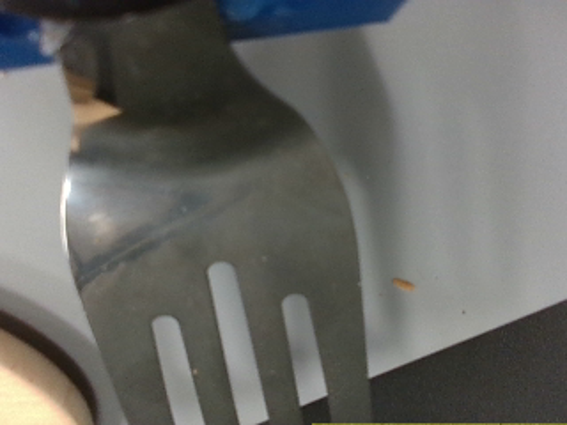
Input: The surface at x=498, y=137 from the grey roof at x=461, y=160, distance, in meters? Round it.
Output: ~0.01 meters
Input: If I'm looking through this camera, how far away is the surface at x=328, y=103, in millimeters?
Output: ~112 millimeters
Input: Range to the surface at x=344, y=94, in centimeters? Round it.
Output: ~11 centimeters
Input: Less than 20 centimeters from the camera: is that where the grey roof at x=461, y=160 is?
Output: yes
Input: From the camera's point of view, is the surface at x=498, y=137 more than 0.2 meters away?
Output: no
